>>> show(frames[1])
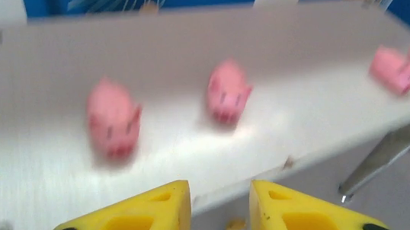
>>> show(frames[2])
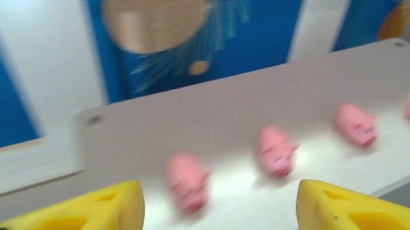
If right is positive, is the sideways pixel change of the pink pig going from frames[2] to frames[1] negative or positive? negative
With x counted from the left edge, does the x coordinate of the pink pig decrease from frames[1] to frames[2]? no
